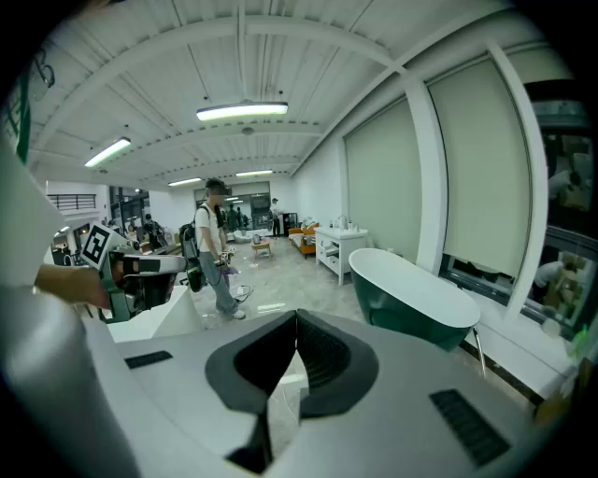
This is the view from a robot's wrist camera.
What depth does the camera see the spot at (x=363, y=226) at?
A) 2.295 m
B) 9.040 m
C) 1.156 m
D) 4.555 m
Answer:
A) 2.295 m
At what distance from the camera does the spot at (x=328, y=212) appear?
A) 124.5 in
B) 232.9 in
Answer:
A) 124.5 in
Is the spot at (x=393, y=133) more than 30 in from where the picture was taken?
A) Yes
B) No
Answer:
A) Yes
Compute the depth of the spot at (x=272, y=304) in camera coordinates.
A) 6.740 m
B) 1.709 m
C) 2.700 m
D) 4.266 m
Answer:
B) 1.709 m
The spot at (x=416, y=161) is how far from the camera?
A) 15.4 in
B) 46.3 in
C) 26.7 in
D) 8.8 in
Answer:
B) 46.3 in
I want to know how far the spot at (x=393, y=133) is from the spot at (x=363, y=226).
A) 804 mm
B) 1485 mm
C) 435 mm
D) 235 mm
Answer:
B) 1485 mm
